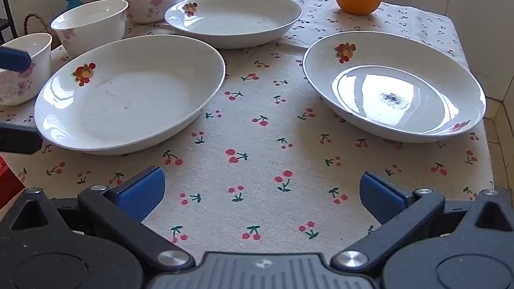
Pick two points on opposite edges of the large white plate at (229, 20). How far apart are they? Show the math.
Real span ≈ 16.8 cm
Opposite edges: (167, 21), (298, 18)
Apparent span = √((298 - 167)² + (21 - 18)²) = 131 px
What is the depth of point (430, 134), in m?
0.189
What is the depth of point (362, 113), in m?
0.255
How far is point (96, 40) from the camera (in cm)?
32.6
